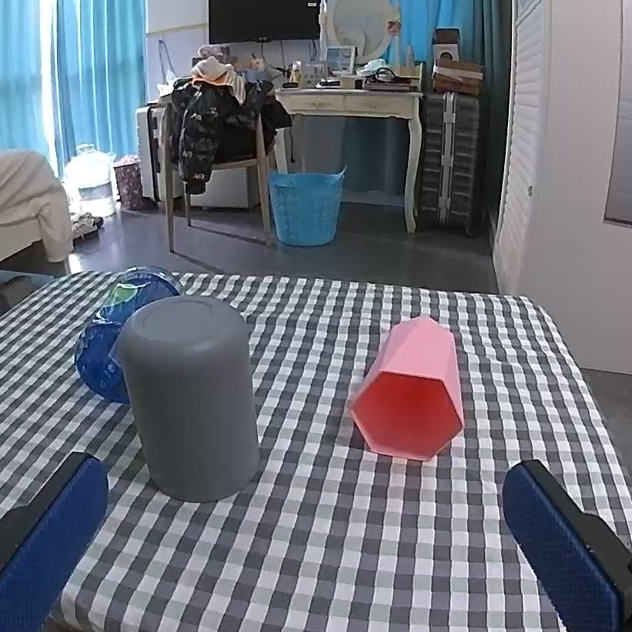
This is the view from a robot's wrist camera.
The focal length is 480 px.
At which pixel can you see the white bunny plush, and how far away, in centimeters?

I can't tell, because I don't see any white bunny plush.

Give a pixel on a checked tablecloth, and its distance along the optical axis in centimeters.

<384, 536>, 23.0 cm

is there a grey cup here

Yes

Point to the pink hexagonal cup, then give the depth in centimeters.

<407, 390>, 26.3 cm

